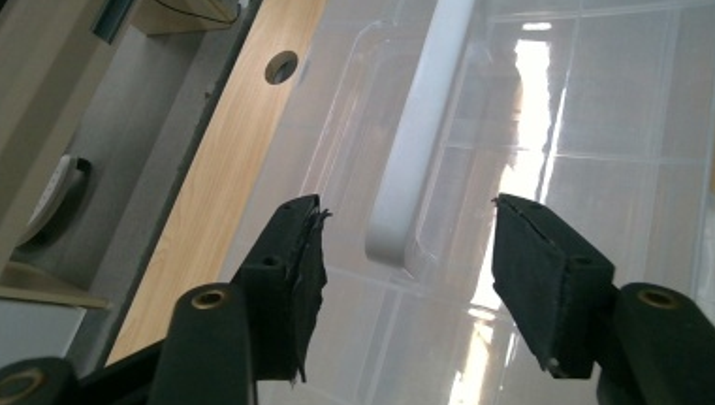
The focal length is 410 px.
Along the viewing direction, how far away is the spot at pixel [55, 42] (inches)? roughly 46.6 in
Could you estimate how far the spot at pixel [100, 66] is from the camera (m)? roughly 1.291 m
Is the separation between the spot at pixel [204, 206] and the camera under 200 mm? no
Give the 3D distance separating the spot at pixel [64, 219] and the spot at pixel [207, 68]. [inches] roughly 33.7 in
